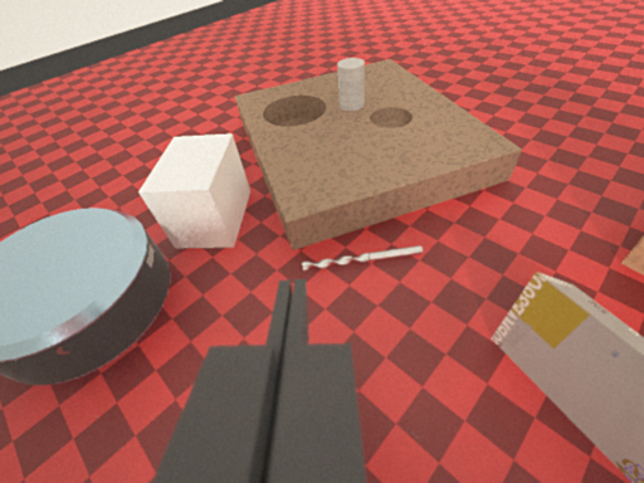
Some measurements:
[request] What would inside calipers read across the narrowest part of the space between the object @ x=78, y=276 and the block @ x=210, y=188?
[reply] 0.8 centimeters
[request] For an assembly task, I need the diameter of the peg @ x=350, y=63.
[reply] 1.9 centimeters
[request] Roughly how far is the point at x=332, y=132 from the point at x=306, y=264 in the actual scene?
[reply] 10.2 centimeters
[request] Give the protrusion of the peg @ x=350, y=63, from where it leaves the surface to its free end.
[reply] 3.0 centimeters
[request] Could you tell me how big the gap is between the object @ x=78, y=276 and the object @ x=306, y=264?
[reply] 7.2 centimeters
